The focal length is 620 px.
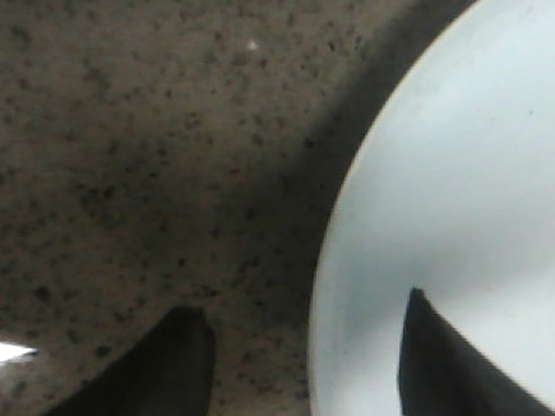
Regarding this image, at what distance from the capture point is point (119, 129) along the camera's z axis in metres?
0.134

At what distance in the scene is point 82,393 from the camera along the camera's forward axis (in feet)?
0.295

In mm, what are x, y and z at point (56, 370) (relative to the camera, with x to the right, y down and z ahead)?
(-47, 35, 138)

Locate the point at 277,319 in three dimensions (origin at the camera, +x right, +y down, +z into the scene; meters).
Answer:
(0.000, 0.026, 0.147)

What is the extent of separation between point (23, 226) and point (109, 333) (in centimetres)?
2.9

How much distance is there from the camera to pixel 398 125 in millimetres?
139

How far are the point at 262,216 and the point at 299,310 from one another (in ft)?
0.081

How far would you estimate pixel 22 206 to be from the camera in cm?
13.2

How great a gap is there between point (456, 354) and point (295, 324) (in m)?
0.054

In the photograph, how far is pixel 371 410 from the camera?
14.5 cm

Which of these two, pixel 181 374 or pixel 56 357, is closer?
pixel 181 374

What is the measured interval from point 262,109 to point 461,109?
0.046m

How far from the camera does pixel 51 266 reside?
135 millimetres

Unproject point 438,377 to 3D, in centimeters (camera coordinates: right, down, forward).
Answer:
(2.6, 2.8, 10.1)

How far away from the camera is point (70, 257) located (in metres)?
0.135

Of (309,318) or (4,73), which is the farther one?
(309,318)

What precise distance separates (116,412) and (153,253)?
58 mm

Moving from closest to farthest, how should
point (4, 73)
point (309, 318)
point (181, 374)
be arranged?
point (181, 374) < point (4, 73) < point (309, 318)

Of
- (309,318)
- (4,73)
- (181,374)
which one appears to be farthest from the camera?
(309,318)

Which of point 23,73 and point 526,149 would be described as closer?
point 23,73

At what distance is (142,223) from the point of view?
5.42 inches

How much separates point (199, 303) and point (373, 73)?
0.066 m

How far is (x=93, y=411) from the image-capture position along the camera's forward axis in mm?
84
